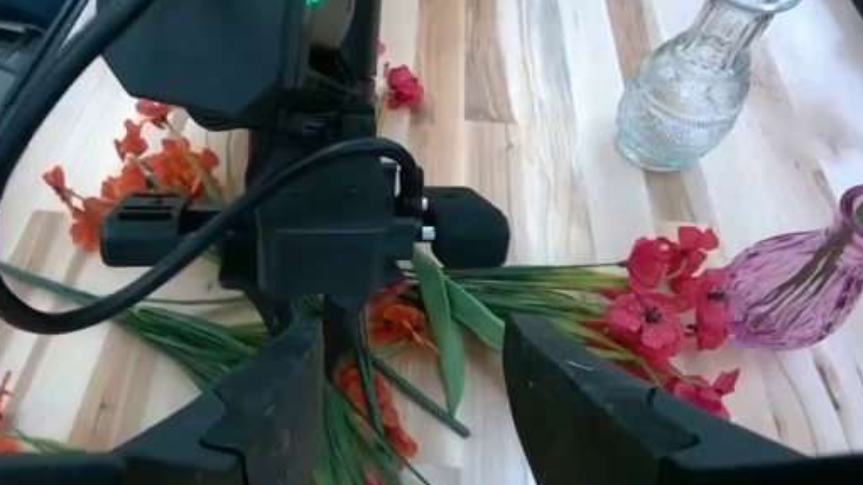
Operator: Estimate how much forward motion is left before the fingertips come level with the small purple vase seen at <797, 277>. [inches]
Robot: 6.5 inches
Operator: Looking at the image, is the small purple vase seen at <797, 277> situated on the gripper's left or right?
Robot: Right
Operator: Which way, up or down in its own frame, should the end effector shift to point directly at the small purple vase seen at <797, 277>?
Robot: Down
